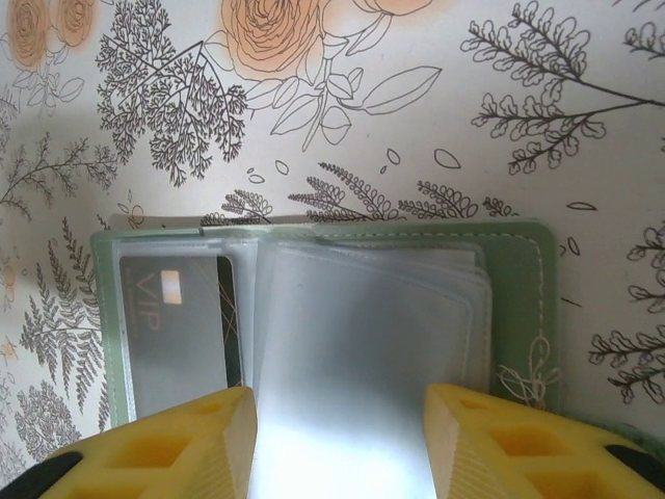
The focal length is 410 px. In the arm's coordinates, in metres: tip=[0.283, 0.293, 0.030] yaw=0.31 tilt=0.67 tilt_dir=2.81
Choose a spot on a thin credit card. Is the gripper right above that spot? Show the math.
Thin credit card: pixel (179, 298)
Going straight down, the gripper lands at: (365, 385)
Offset right in the image: about -0.063 m
Offset up in the image: about 0.018 m
Image right, in the arm's axes = (cos(yaw), sin(yaw)) = (cos(0.31), sin(0.31)) = (0.952, 0.305)
Image up, in the arm's axes = (-sin(yaw), cos(yaw)) = (-0.305, 0.952)
Move = offset right * image right + offset up * image up = -0.063 * (0.952, 0.305) + 0.018 * (-0.305, 0.952) = (-0.065, -0.002) m
New position = tip + move = (0.283, 0.293) + (-0.065, -0.002) = (0.218, 0.291) m
Length of the move = sqrt((-0.065)^2 + (-0.002)^2) = 0.065 m
Lined up (within 0.02 m)? 0.065 >= 0.02, so no
